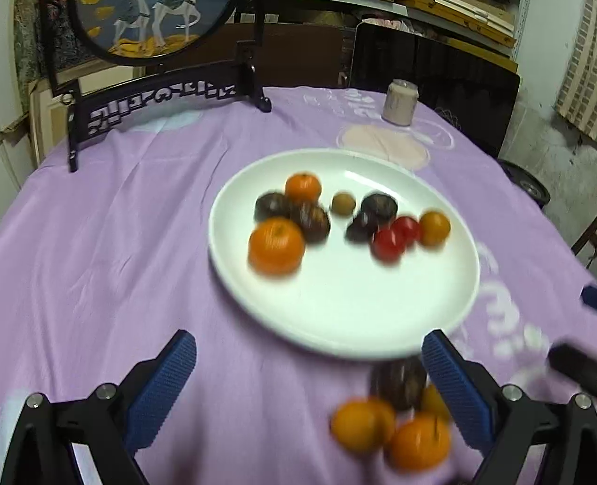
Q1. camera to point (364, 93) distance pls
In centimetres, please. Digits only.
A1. 66.5

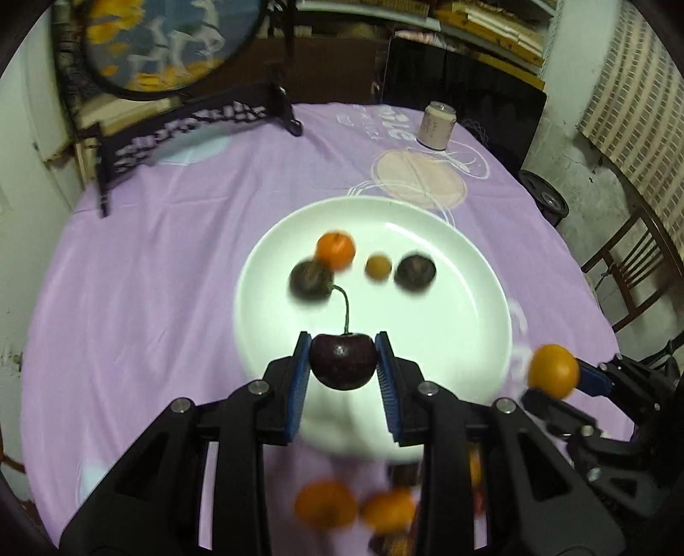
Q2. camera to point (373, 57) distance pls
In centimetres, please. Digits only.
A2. 82.8

